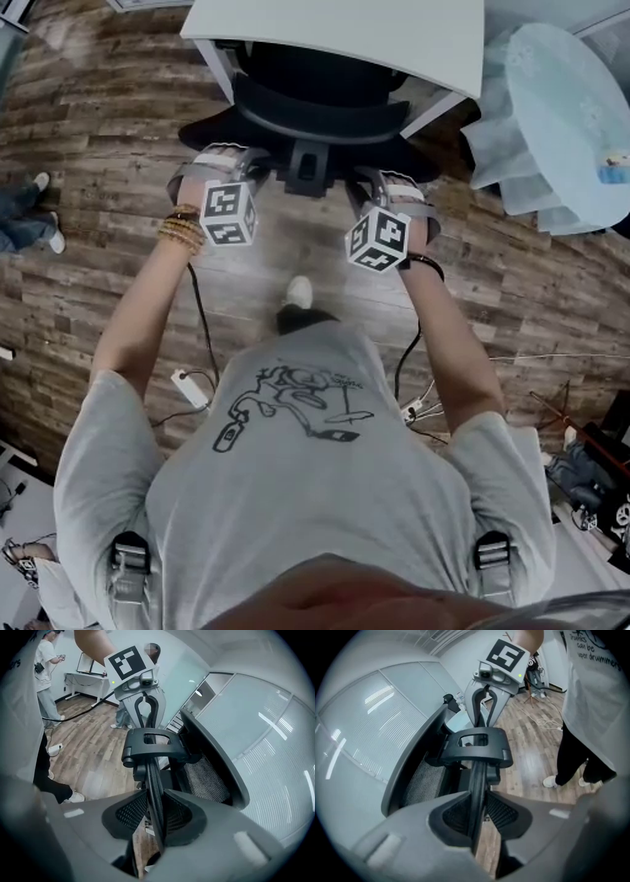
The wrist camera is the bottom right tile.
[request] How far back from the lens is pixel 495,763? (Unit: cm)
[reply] 11.2 centimetres
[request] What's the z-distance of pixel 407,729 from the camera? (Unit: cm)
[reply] 80.7 centimetres
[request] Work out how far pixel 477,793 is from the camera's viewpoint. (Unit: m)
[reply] 0.103 metres
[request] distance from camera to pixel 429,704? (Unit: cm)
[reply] 115.3 centimetres
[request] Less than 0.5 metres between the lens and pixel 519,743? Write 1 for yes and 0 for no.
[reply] 0
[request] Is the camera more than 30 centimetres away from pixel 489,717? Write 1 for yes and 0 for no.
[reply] 0
